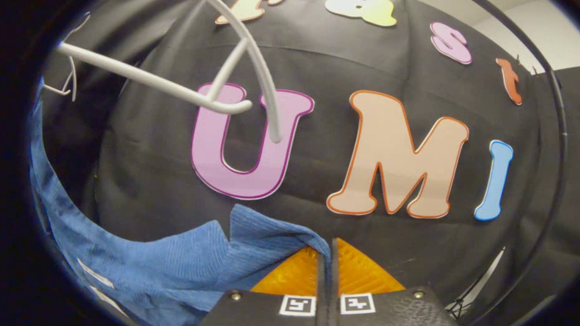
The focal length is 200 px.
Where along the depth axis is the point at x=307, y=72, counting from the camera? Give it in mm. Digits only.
390
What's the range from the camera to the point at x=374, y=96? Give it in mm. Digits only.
347
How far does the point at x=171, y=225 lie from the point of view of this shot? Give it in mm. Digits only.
408
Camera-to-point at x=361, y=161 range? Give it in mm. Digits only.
360
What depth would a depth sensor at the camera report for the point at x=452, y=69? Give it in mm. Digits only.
389
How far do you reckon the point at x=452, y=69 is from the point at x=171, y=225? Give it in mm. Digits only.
920
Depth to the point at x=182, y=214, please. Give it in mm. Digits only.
408
